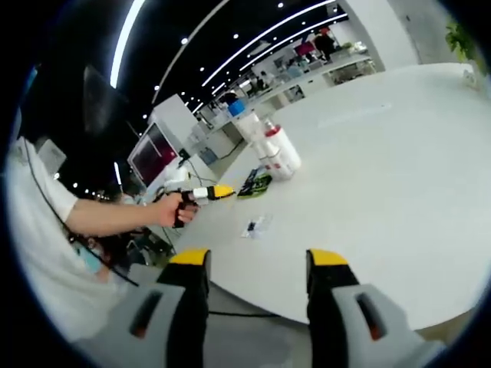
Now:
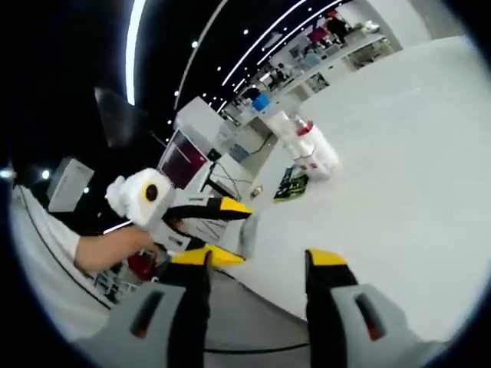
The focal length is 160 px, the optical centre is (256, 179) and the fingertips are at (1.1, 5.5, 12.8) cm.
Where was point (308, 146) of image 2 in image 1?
[274, 146]
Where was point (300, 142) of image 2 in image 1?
[266, 143]
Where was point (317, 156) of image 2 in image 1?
[281, 157]
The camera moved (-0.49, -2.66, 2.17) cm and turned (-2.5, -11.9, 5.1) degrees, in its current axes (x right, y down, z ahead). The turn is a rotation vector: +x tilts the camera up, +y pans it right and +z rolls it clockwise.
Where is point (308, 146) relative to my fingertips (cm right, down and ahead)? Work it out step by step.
In image 1: (274, 146)
Lens distortion: too large to triangulate
Depth by eye ≈ 33.2 cm
Right of the camera ≈ 11.5 cm
Down from the camera ≈ -7.3 cm
Offset = (right, down, depth) - fingertips = (11.5, -7.3, 33.2) - (1.1, 5.5, 12.8) = (10.4, -12.8, 20.4) cm
Between the fingers? no
